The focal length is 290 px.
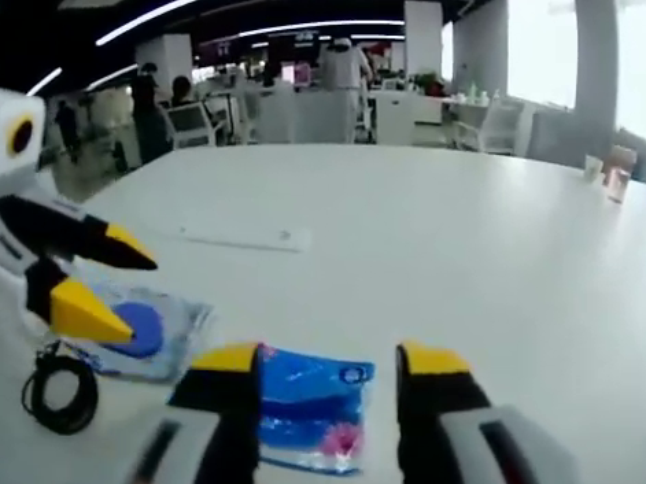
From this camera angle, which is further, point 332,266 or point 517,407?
point 332,266

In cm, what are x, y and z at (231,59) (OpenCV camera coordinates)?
(-114.3, -221.6, 288.0)

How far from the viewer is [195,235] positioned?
466 mm

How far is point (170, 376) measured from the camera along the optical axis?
22.5cm

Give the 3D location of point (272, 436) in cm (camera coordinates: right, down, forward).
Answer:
(-4.0, 15.6, 18.8)

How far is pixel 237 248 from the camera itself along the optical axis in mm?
427

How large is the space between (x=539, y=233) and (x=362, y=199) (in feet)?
1.154

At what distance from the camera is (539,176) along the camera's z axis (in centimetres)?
64.9

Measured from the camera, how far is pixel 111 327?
0.380 feet

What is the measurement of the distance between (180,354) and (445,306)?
0.289 m

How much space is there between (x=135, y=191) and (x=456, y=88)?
617.4 cm

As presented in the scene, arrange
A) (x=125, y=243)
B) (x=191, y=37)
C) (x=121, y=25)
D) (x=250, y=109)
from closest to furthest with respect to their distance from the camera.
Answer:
(x=125, y=243)
(x=250, y=109)
(x=121, y=25)
(x=191, y=37)

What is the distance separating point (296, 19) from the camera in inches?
174.94

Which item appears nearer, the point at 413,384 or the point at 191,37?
the point at 413,384

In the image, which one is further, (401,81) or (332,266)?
(401,81)

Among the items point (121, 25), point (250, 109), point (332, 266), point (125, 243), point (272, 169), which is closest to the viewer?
point (125, 243)

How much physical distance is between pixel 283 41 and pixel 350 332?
339.6 cm

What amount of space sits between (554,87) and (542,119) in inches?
27.64

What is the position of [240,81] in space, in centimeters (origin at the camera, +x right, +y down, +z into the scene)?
(-105.5, -201.7, 312.9)

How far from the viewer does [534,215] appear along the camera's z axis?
18.30 inches

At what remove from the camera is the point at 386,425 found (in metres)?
0.199

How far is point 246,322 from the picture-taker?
304 mm

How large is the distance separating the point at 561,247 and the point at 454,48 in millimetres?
6324
